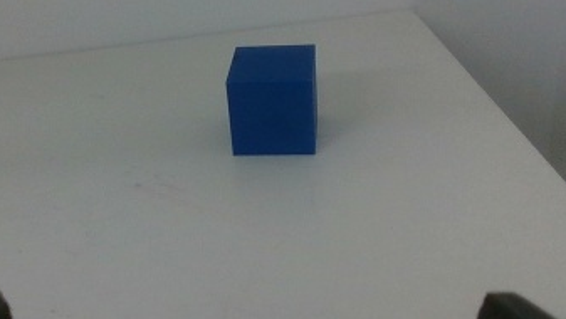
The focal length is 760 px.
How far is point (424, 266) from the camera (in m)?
0.35
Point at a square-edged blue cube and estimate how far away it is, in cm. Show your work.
Pixel: (272, 99)
Edge pixels: (272, 46), (272, 155)
Span in pixels = 155 - 46 = 109 px
Physical span ≈ 6.7 cm
Depth = focal length × physical span / span in pixels = 760 × 6.7 / 109 = 46.7 cm
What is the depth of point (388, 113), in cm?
48.5
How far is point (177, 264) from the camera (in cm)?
37.4
